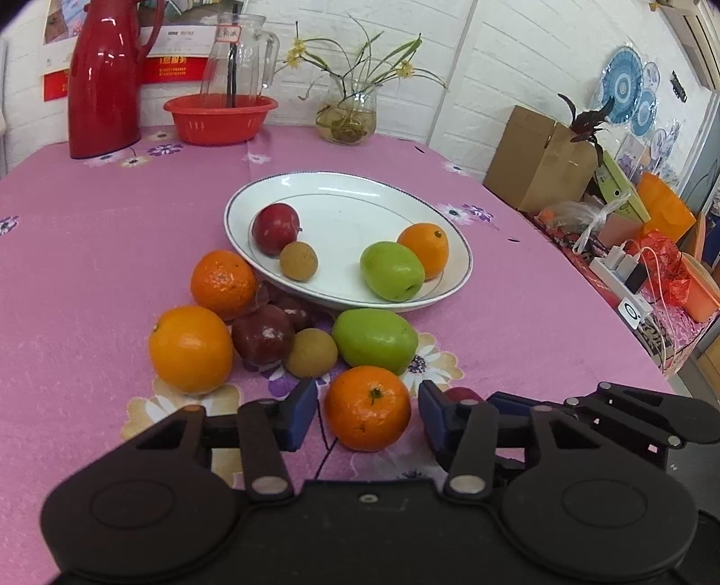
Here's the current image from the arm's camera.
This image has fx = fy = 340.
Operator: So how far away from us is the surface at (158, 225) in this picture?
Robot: 24.9 cm
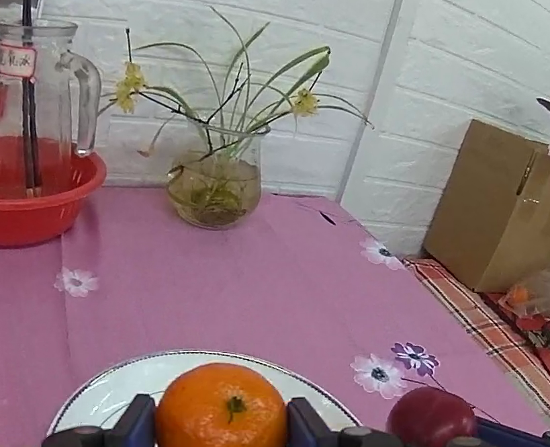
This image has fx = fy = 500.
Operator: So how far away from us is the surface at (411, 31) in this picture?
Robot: 65.8 cm
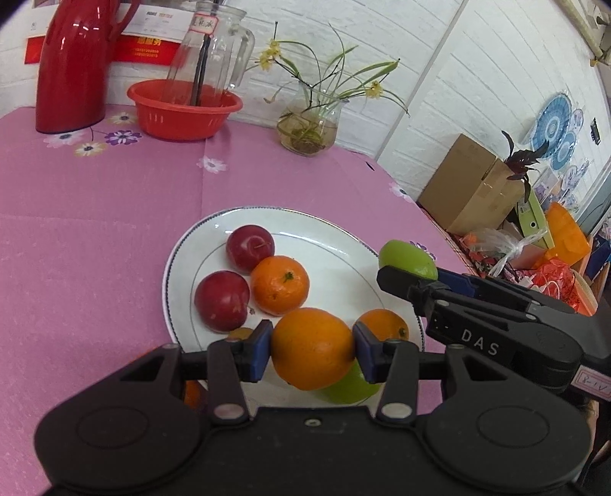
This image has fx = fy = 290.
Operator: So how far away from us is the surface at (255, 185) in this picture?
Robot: 33.8 cm
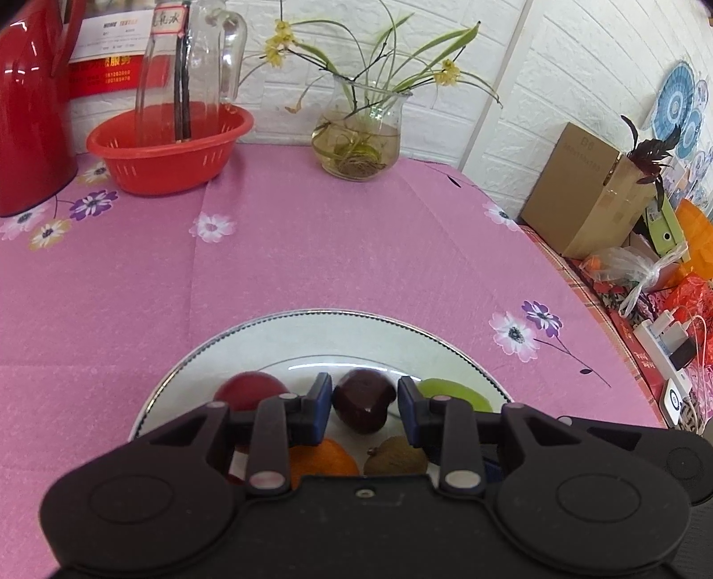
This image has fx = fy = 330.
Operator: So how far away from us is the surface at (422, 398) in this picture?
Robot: 11.6 cm
